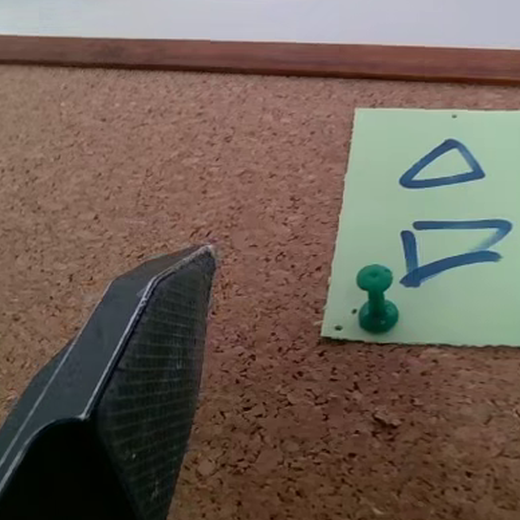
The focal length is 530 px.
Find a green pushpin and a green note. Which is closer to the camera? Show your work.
Green pushpin: pixel (379, 314), depth ≈ 11.5 cm
Green note: pixel (453, 203), depth ≈ 14.0 cm
Depths: 11.5 < 14.0
Closer to the camera: green pushpin
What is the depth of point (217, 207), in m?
0.15
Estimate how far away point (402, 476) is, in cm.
9.5
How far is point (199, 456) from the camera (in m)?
0.10
